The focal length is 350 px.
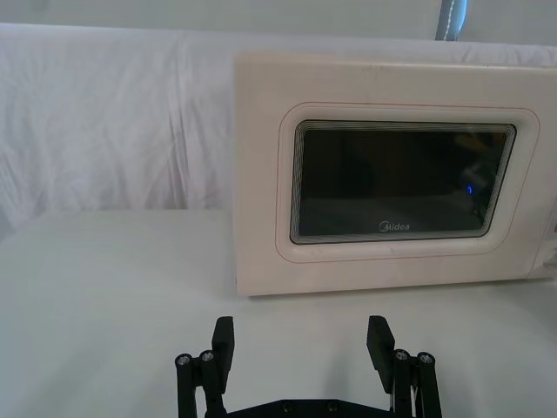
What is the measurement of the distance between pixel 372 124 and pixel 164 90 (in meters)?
0.44

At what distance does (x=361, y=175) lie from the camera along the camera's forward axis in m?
0.34

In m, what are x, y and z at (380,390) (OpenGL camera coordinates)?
(0.082, -0.150, -0.283)

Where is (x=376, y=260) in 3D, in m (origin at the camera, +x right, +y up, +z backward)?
(0.103, -0.055, -0.374)

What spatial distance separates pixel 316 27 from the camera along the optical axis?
32.75 inches

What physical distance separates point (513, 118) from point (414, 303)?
21.6 centimetres

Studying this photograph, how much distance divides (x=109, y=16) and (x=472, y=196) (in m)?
0.81

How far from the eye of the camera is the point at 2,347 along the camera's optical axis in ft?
1.03

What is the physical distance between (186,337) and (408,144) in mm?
286

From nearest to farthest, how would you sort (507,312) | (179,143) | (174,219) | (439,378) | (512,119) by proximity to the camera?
(439,378) < (512,119) < (507,312) < (174,219) < (179,143)

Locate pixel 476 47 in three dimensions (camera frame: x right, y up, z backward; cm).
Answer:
(37.5, 31.2, -65.6)

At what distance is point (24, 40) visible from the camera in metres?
0.57

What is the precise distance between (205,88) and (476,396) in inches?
23.17

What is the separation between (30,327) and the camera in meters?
0.34

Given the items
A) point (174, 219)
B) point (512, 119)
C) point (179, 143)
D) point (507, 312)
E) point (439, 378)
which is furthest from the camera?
point (179, 143)

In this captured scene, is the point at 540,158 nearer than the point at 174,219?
Yes

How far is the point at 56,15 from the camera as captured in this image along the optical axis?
0.73 metres

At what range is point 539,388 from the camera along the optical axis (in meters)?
0.29

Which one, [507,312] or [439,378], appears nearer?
[439,378]

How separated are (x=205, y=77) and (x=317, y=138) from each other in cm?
38.6

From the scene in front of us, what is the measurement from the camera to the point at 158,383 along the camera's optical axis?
285 millimetres

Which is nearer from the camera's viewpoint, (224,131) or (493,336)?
(493,336)

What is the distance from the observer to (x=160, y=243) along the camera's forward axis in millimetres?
502
